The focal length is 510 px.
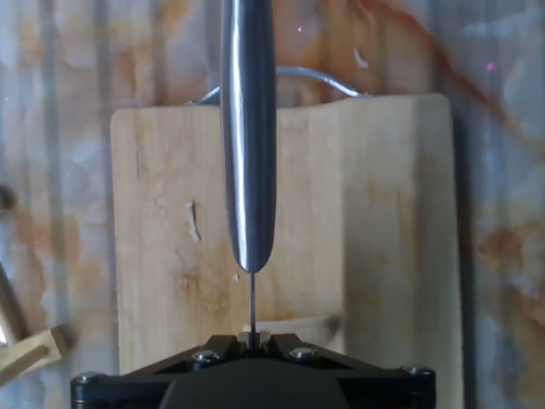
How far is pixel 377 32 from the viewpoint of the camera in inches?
14.55

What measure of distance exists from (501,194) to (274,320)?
18.6 cm

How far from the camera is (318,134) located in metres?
0.35

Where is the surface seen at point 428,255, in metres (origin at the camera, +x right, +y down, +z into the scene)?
(0.106, 0.034, 0.353)

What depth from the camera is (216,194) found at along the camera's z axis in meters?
0.35

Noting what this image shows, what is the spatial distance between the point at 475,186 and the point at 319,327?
151 millimetres

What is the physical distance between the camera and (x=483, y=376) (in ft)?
1.23

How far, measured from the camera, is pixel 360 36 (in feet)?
1.21

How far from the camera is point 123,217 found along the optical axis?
35.3 centimetres

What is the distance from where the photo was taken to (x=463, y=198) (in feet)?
1.22

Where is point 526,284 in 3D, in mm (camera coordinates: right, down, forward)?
(182, 57, 374)

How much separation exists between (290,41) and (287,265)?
16.0 cm

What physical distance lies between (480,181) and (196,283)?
0.704ft

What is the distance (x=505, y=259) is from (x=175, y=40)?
28.5cm

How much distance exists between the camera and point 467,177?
372 mm

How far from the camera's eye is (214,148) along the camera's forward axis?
1.157 ft

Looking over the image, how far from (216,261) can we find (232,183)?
0.21 m

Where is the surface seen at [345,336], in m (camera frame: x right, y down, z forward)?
(0.050, 0.091, 0.355)
